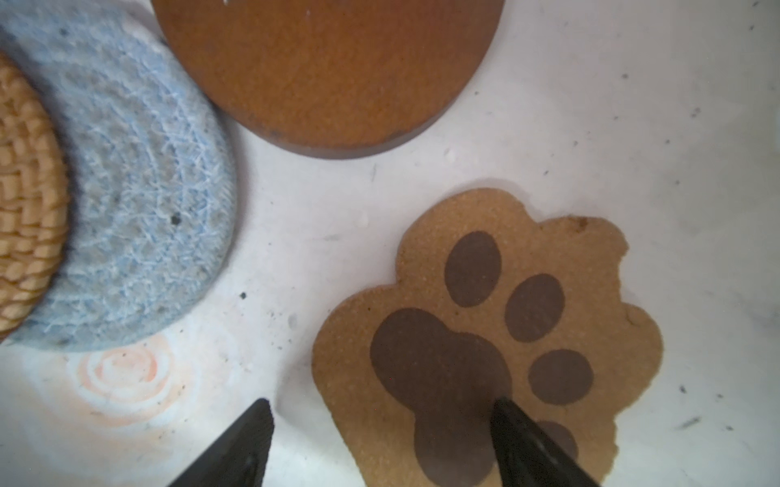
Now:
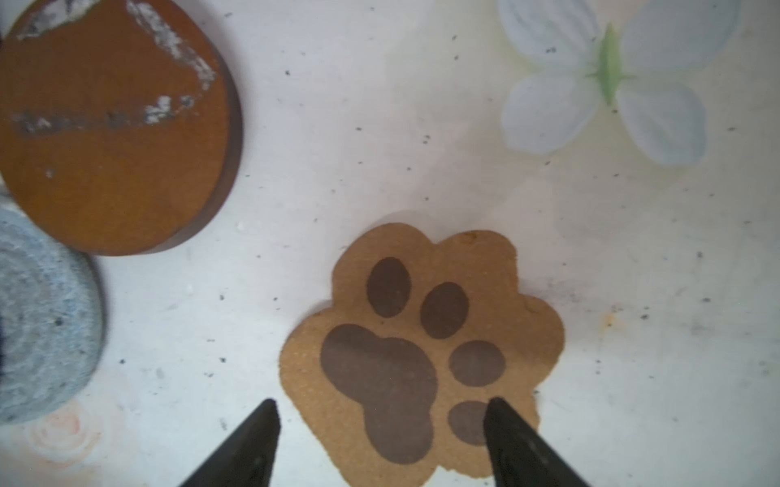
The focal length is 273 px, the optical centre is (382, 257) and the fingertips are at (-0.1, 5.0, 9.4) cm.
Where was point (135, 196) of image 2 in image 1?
[343, 69]
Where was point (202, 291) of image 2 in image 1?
[378, 227]
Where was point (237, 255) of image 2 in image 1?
[436, 192]
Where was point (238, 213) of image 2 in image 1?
[453, 138]
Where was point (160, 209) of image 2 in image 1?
[379, 97]
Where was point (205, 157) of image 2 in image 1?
[459, 46]
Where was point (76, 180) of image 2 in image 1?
[265, 20]
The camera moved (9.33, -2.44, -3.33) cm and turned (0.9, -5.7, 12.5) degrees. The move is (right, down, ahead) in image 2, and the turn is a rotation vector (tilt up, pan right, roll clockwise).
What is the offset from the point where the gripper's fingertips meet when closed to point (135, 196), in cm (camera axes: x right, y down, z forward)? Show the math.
Same point in image 1: (343, 69)
Lens distortion: small
With the camera's turn undone = (343, 69) rotated by (-0.9, 5.7, -12.5) degrees = (332, 88)
Parallax in x = 332 - 135 = 197 px
Pixels from centre = 332 - 382 = -50 px
Depth = (focal length × move right - pixels from centre × move ahead) / parallax = (273 × 9.33 - (-50) × (-3.33)) / 197 = (2547.09 - 166.5) / 197 = 2380.59 / 197 = 12.1 cm
Right of the camera = (x - centre x) × depth / focal length = (135 - 382) × 12.1 / 273 = -10.9 cm
Down from the camera = (y - centre y) × depth / focal length = (196 - 257) × 12.1 / 273 = -2.7 cm
From the fingertips = (right, down, depth) - fingertips = (-10.9, -2.7, 12.1) - (-0.1, 5.0, 9.4) = (-10.8, -7.7, 2.7) cm
Would closing now pinch that exact spot? no
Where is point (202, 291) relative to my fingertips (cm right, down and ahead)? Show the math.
Same point in image 1: (378, 227)
Lens distortion: small
With the camera's turn undone = (378, 227) rotated by (-0.9, 5.7, -12.5) degrees = (399, 230)
Parallax in x = 399 - 202 = 197 px
Pixels from centre = 399 - 382 = 17 px
Depth = (focal length × move right - pixels from centre × move ahead) / parallax = (273 × 9.33 - 17 × (-3.33)) / 197 = (2547.09 - (-56.61)) / 197 = 2603.7 / 197 = 13.2 cm
Right of the camera = (x - centre x) × depth / focal length = (202 - 382) × 13.2 / 273 = -8.7 cm
Down from the camera = (y - centre y) × depth / focal length = (291 - 257) × 13.2 / 273 = 1.6 cm
From the fingertips = (right, down, depth) - fingertips = (-8.7, 1.6, 13.2) - (-0.1, 5.0, 9.4) = (-8.6, -3.4, 3.8) cm
Would closing now pinch that exact spot? no
